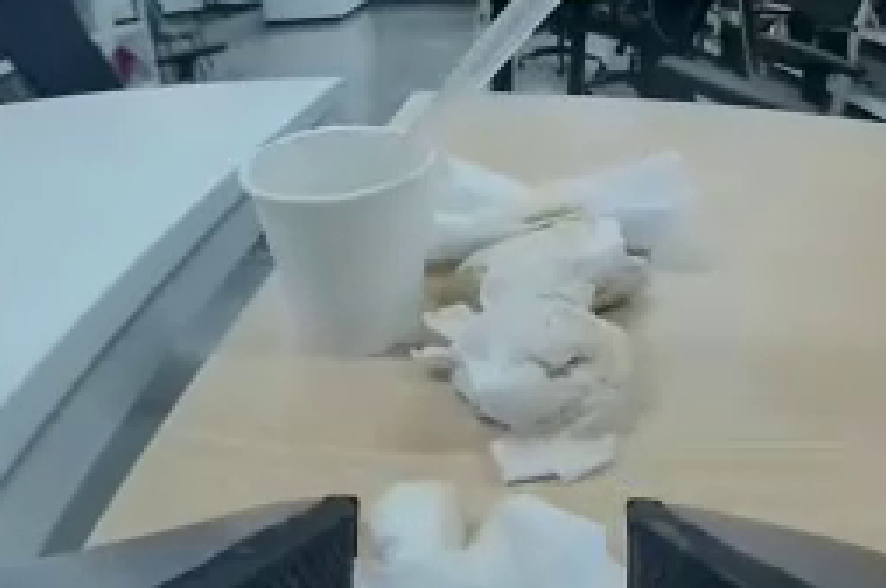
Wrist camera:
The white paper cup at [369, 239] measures six centimetres across.
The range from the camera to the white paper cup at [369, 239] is eighteen centimetres.
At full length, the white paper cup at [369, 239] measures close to nine centimetres.
